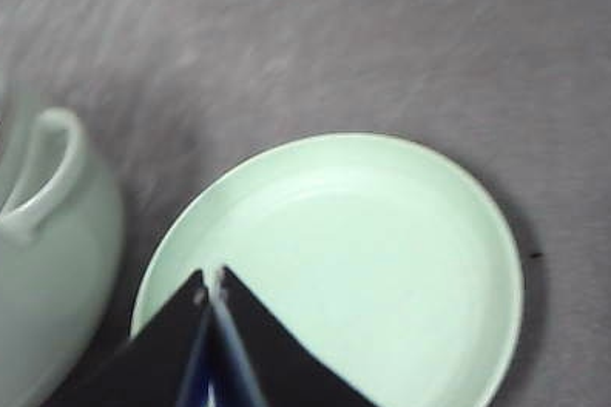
In the approach direction, what's the distance between the fingertips and the pale green plate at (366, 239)? I need it in centimetres.
About 21.7 cm
